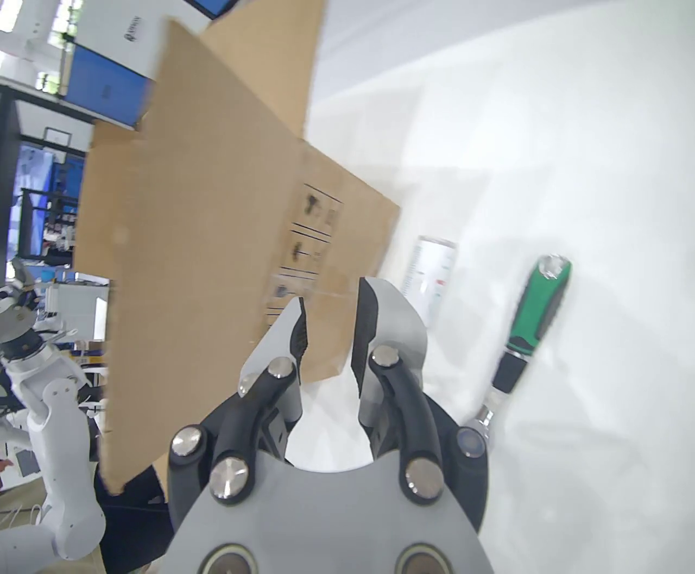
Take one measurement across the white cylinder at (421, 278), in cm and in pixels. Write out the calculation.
Real size ≈ 4.1 cm
Edge pixels: (406, 273), (445, 286)
Size in the image = √((445 - 406)² + (286 - 273)²) = 41 px
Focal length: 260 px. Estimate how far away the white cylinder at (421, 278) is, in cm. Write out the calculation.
Distance from the camera = focal length · real size / size in the image = 260 · 4.1 / 41 = 26.0 cm
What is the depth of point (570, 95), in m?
0.214
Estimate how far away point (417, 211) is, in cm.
30.9
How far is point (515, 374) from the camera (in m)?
0.223
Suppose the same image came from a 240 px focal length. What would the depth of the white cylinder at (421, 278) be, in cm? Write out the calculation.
Distance from the camera = focal length · real size / size in the image = 240 · 4.1 / 41 = 24.0 cm
